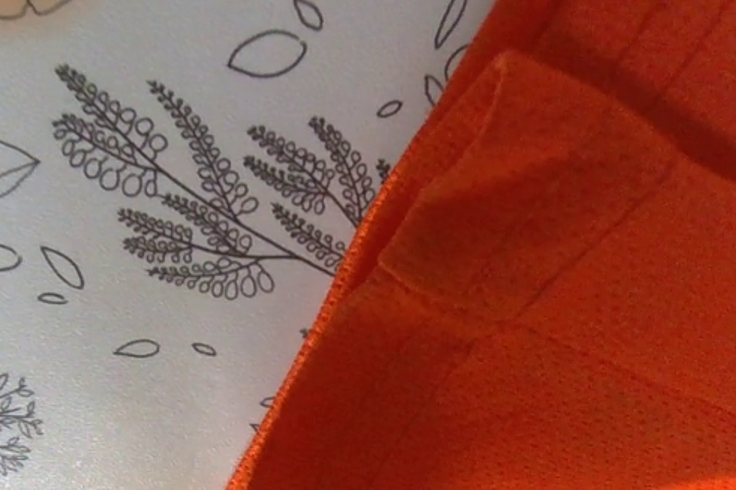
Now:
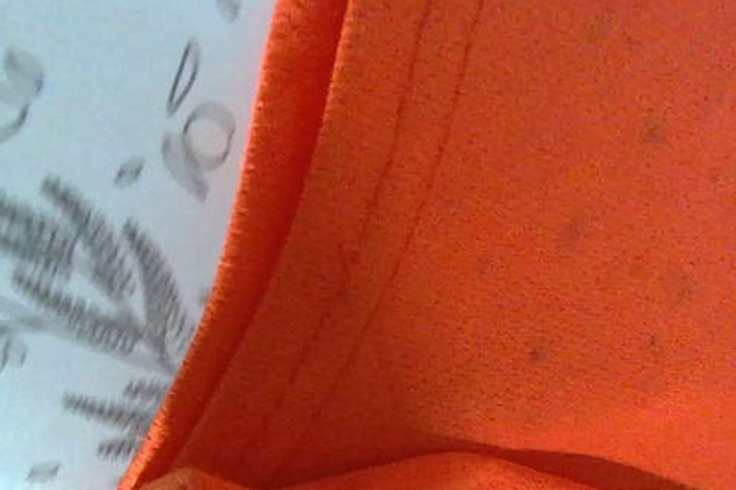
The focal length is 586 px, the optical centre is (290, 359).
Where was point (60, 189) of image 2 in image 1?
[325, 126]
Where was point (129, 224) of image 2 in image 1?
[382, 158]
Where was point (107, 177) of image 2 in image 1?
[369, 111]
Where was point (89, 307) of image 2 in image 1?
[334, 242]
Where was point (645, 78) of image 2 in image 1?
out of view
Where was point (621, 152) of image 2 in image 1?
out of view
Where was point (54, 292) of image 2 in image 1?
[307, 224]
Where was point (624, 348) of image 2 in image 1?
out of view
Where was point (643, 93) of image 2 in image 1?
out of view
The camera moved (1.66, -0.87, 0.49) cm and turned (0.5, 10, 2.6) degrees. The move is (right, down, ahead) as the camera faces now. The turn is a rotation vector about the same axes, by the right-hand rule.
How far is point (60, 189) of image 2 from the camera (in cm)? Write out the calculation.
In image 1: (325, 126)
Lens distortion: small
Without the rotation = (325, 126) rotated by (-0.5, -10, -2.6) degrees = (212, 131)
Disparity in x = 212 − 60 = 152 px
Pixels from centre = 212 − 290 = -78 px
Depth = (focal length × move right − pixels from centre × move ahead) / disparity = (586 × 1.66 − (-78) × 0.49) / 152 = (972.76 − (-38.22)) / 152 = 1010.98 / 152 = 6.7 cm
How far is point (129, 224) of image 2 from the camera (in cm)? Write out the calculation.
In image 1: (382, 158)
Lens distortion: small
Without the rotation = (382, 158) rotated by (-0.5, -10, -2.6) degrees = (270, 164)
Disparity in x = 270 − 129 = 141 px
Pixels from centre = 270 − 290 = -20 px
Depth = (focal length × move right − pixels from centre × move ahead) / disparity = (586 × 1.66 − (-20) × 0.49) / 141 = (972.76 − (-9.8)) / 141 = 982.56 / 141 = 7.0 cm
